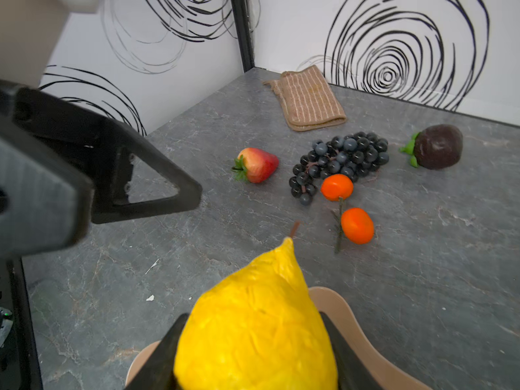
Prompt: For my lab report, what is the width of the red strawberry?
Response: About 6 centimetres.

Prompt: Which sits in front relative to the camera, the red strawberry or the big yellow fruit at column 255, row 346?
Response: The big yellow fruit is in front.

